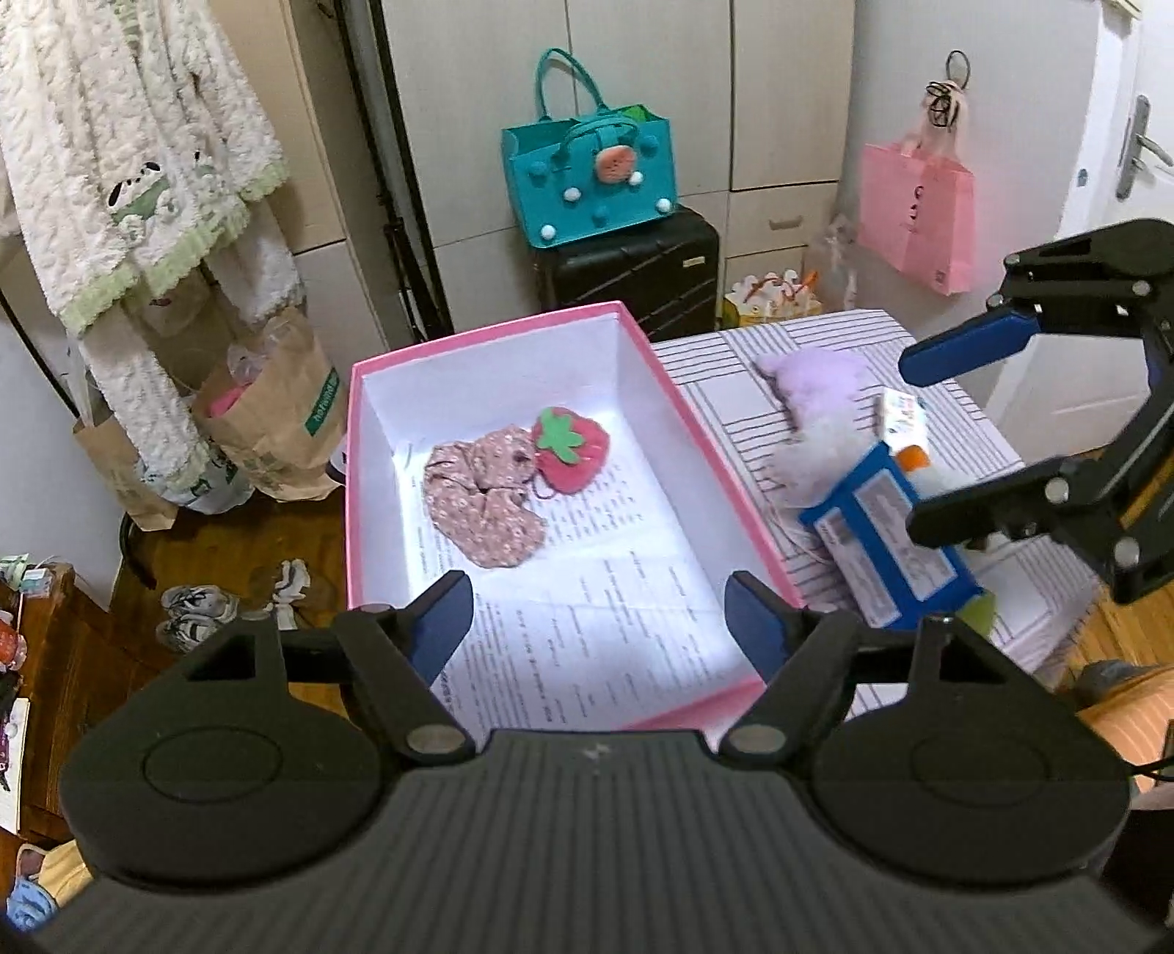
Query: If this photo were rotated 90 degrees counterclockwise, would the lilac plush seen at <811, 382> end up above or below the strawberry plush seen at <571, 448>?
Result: above
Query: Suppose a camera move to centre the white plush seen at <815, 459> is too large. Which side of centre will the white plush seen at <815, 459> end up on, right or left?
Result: left
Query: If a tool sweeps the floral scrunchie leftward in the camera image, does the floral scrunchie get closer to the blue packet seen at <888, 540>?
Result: no
